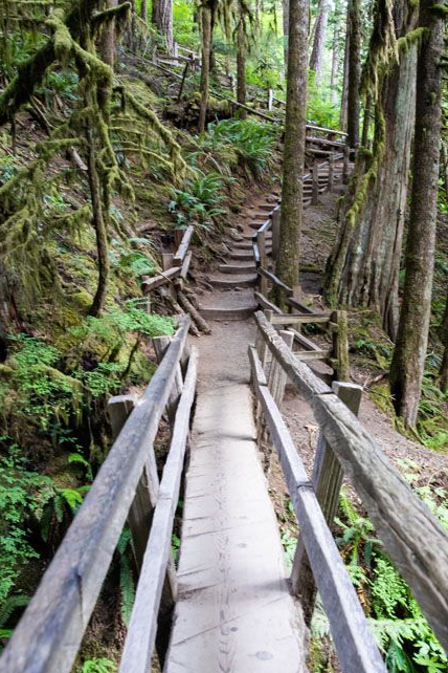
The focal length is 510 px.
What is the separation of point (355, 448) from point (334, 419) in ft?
1.18

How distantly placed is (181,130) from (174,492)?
54.8 feet

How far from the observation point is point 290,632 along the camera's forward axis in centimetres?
274

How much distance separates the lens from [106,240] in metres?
6.61

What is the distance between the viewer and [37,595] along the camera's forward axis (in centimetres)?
119

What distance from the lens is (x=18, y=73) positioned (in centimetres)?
471

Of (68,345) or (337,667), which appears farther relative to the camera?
(68,345)

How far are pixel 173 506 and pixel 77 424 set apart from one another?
328cm

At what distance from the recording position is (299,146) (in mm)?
10256

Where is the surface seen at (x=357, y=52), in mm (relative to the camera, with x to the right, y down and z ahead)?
(4224, -8937, 15844)

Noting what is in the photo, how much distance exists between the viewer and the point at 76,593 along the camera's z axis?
1.25 meters

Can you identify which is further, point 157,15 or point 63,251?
point 157,15

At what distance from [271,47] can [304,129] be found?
2420 centimetres

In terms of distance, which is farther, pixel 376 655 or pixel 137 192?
pixel 137 192

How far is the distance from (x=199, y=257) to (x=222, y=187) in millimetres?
3868

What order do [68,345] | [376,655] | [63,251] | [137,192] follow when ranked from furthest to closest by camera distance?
[137,192] → [63,251] → [68,345] → [376,655]

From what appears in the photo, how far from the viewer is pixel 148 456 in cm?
270

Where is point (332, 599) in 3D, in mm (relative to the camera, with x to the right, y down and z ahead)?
(408, 981, 1911)

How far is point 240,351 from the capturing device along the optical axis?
9525 millimetres

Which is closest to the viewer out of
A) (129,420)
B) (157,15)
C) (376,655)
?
(376,655)

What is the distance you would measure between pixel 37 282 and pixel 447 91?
31.7 ft

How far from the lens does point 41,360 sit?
6068 mm

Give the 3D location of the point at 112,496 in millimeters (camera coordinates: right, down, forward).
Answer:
(-367, 529, 1733)
